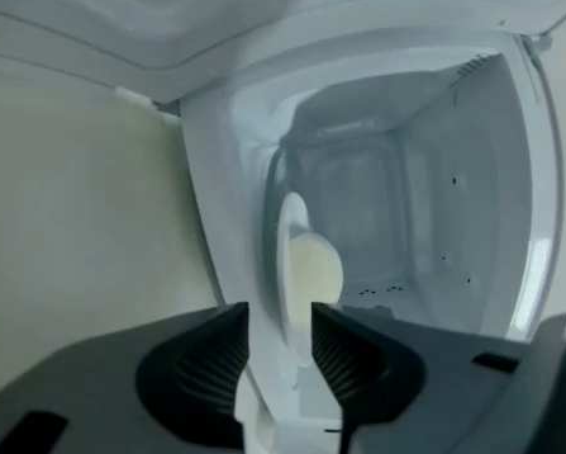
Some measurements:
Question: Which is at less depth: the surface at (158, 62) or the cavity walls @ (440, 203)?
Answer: surface at (158, 62)

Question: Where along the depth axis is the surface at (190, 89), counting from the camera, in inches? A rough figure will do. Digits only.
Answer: 3

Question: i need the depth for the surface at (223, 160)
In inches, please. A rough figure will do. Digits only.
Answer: 4

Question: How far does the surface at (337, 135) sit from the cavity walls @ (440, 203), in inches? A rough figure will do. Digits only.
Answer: 7

